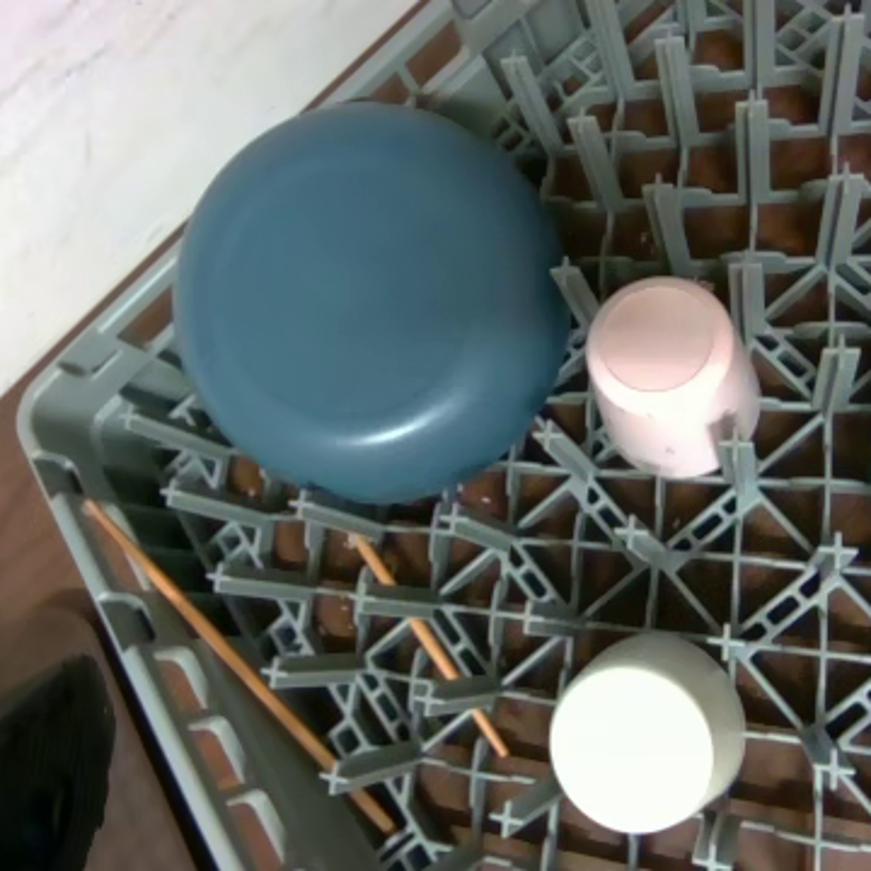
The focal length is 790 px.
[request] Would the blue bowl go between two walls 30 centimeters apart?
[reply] yes
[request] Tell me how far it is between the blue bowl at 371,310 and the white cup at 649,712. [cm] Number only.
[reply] 20.2
